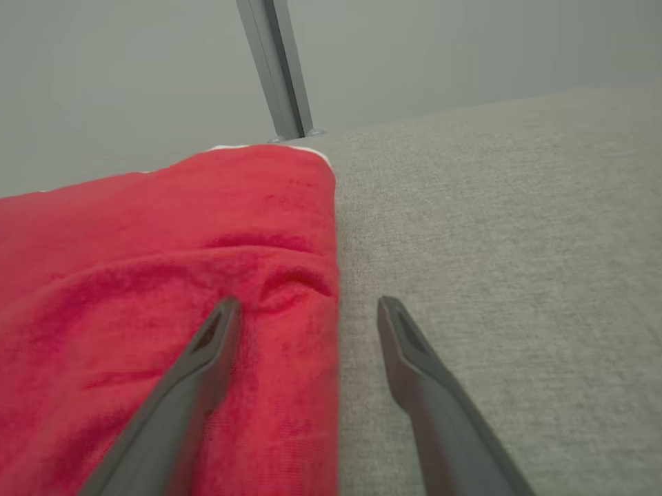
Identify whichever of pixel (205, 342) and pixel (495, 198) lies farther from the camera. pixel (495, 198)
The red cloth located at (136, 275) — depth (cm)? roughly 9.9 cm
From where the camera stands, is pixel (287, 74) or pixel (634, 105) closer? pixel (634, 105)
Give the depth of pixel (130, 226) relative to the camera. [cm] roughly 11.4 cm
